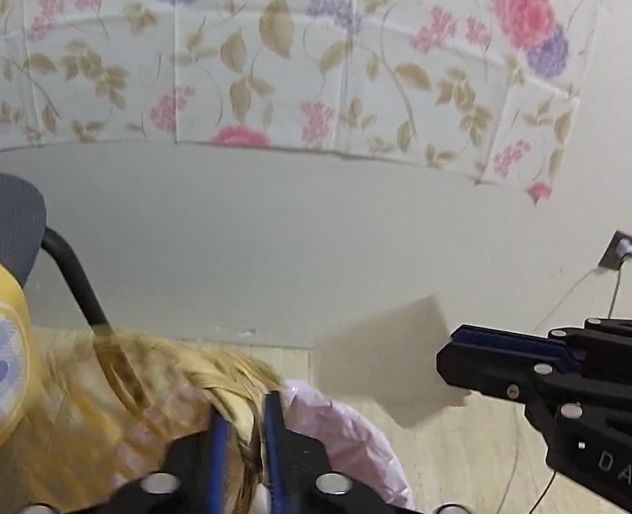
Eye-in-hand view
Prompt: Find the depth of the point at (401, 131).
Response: The camera is 526 millimetres from the point at (401, 131).

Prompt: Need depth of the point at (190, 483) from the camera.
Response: Close to 73 millimetres.

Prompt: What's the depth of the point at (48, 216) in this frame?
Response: About 544 millimetres from the camera.

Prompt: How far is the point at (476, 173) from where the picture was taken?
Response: Approximately 571 millimetres.

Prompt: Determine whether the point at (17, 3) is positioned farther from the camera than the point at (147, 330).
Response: no

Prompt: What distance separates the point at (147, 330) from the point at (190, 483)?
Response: I get 719 millimetres.

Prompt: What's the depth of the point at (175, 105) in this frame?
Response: Close to 475 millimetres.

